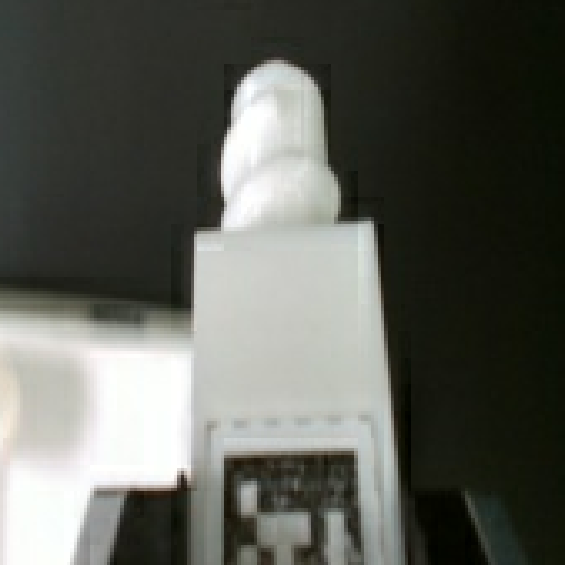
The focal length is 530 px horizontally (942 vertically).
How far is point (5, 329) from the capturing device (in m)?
0.224

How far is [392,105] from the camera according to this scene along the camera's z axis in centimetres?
23.9

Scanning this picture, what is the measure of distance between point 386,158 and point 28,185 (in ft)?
0.515

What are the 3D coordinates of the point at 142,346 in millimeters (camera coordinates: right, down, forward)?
(-62, 16, 231)

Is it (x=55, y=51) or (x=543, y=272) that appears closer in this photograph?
(x=55, y=51)

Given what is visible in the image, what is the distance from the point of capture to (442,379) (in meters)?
0.251

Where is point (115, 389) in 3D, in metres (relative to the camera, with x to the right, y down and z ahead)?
(-0.074, 0.026, 0.230)

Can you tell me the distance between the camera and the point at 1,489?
22.9 cm

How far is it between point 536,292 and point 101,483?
0.204 metres

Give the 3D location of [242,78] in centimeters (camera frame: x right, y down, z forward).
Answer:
(-1.8, -5.0, 22.9)

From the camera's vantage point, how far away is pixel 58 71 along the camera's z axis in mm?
219

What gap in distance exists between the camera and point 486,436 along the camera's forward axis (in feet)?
0.840

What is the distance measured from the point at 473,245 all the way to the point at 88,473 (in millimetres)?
183

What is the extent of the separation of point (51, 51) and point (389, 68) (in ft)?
0.481

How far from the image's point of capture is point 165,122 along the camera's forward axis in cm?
22.6

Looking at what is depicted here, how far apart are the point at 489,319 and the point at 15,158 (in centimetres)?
21.6

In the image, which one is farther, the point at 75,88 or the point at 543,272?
the point at 543,272

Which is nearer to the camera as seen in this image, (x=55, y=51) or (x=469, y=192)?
(x=55, y=51)

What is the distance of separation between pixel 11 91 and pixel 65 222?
0.123ft

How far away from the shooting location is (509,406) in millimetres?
256

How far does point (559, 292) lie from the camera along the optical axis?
0.254 meters
